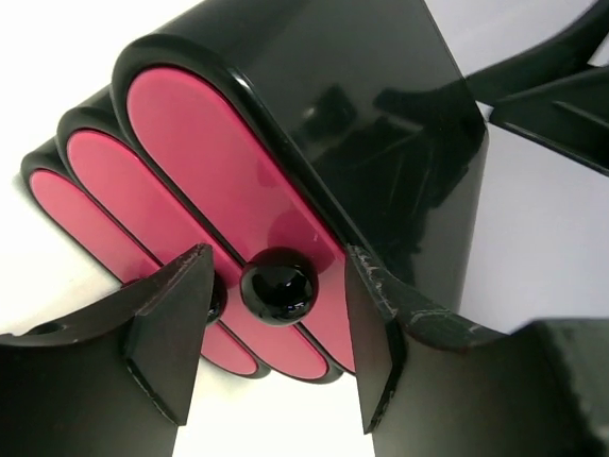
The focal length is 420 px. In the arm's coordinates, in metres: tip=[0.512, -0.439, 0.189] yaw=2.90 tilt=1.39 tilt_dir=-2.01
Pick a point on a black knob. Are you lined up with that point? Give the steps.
Black knob: at (277, 284)
Going straight down, the gripper lands at: (257, 258)
Error right in the picture: about 0.007 m
Error up in the picture: about -0.009 m
Picture right, in the arm's axes = (cos(yaw), sin(yaw)) = (cos(2.90), sin(2.90)) = (-0.971, 0.239)
Picture up, in the arm's axes = (-sin(yaw), cos(yaw)) = (-0.239, -0.971)
Move = error right * picture right + error up * picture up = 0.007 * (-0.971, 0.239) + (-0.009) * (-0.239, -0.971) = (-0.005, 0.010) m
New position = tip + move = (0.512, -0.439) + (-0.005, 0.010) = (0.507, -0.429) m
Distance to move = sqrt((-0.005)^2 + 0.010^2) = 0.011 m
Lined up (within 0.02 m)? 0.011 < 0.02, so yes
